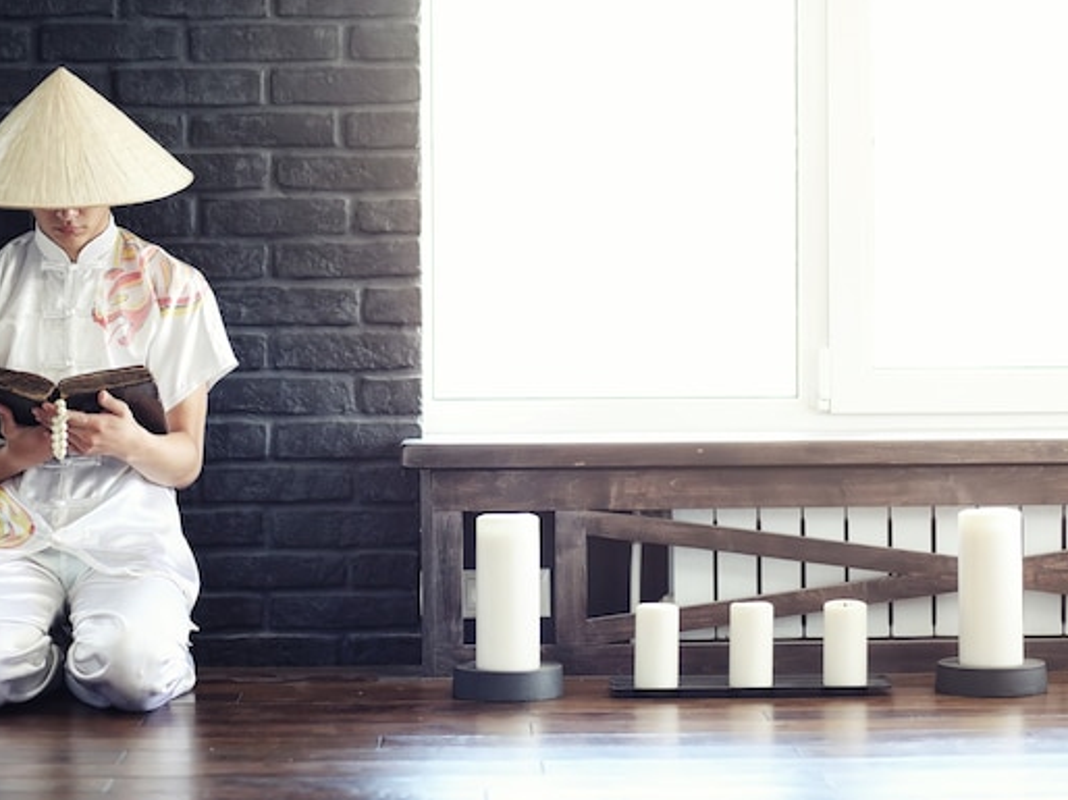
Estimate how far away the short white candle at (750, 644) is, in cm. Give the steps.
Edge pixels: (751, 601), (750, 688)
Physical span ≈ 15.6 cm
Apparent span = √((751 - 750)² + (688 - 601)²) = 87 px
Focal length ≈ 3520 px
Distance from the camera = focal length × physical span / apparent span = 3520 × 15.6 / 87 = 631.2 cm
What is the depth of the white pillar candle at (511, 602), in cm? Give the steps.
Edge pixels: (508, 513), (508, 673)
Physical span ≈ 28.4 cm
Apparent span = 673 - 513 = 160 px
Distance from the camera = focal length × physical span / apparent span = 3520 × 28.4 / 160 = 624.8 cm
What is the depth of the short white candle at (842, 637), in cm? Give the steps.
Edge pixels: (845, 598), (845, 687)
Physical span ≈ 15.9 cm
Apparent span = 687 - 598 = 89 px
Distance from the camera = focal length × physical span / apparent span = 3520 × 15.9 / 89 = 628.9 cm
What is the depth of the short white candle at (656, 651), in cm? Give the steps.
Edge pixels: (656, 602), (656, 690)
Physical span ≈ 15.7 cm
Apparent span = 690 - 602 = 88 px
Distance from the camera = focal length × physical span / apparent span = 3520 × 15.7 / 88 = 628.0 cm
